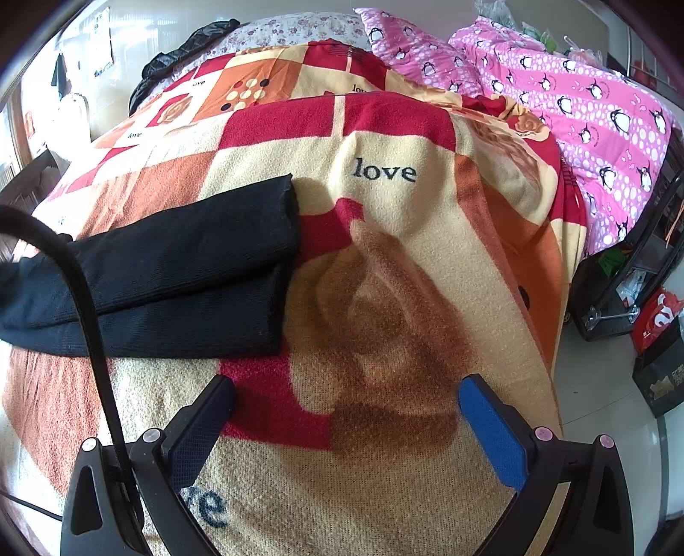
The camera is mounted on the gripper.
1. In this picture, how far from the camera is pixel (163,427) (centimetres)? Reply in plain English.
Looking through the camera, pixel (163,427) is about 10 centimetres away.
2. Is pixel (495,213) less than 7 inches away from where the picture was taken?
No.
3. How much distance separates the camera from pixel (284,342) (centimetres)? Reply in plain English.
Seen from the camera, pixel (284,342) lies at a depth of 13 centimetres.
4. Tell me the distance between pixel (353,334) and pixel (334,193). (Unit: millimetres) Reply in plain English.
The direct distance between pixel (353,334) and pixel (334,193) works out to 121 millimetres.
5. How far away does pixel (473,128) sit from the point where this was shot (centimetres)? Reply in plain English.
Seen from the camera, pixel (473,128) lies at a depth of 28 centimetres.
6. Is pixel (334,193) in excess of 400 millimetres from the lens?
No.
